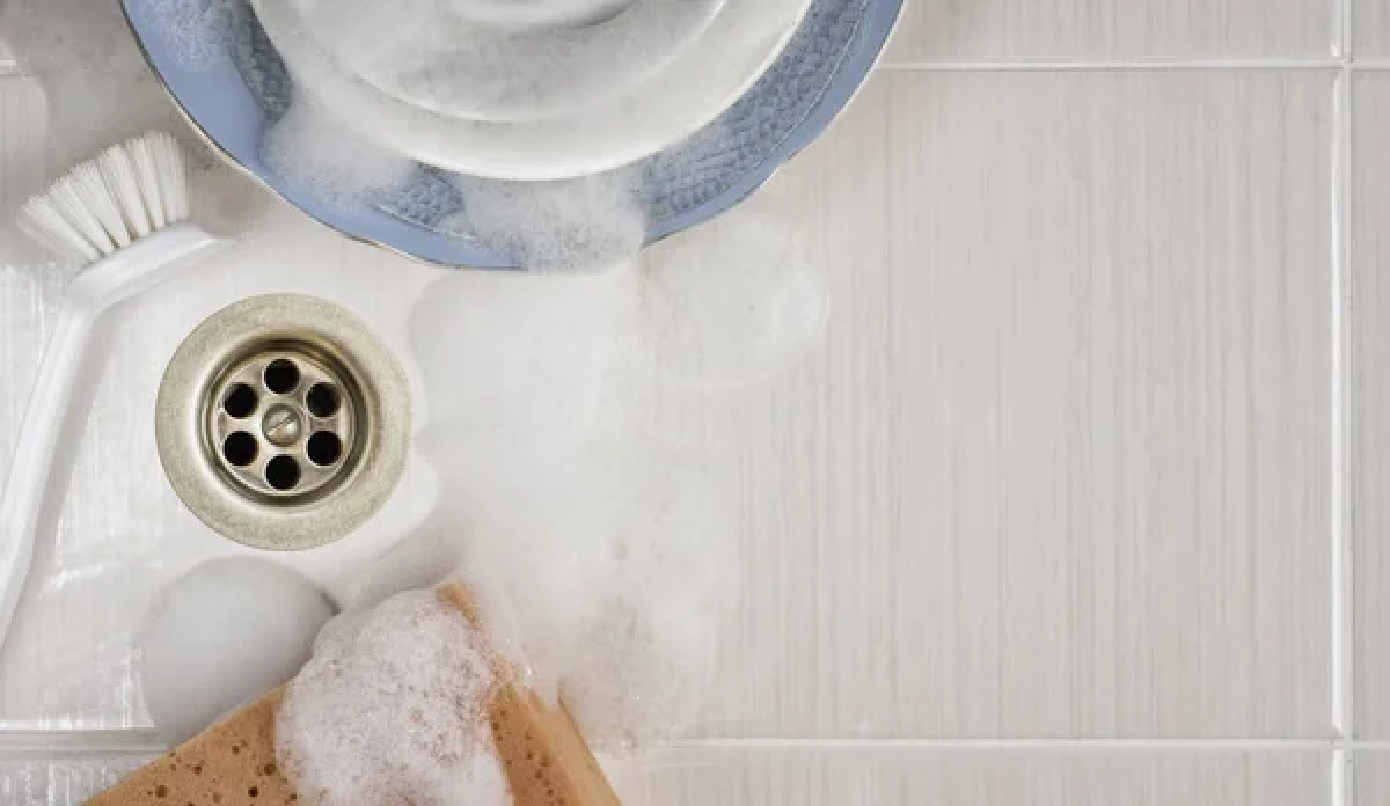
The estimated width of the metal drain strainer at column 283, row 422 is 0.075 m.
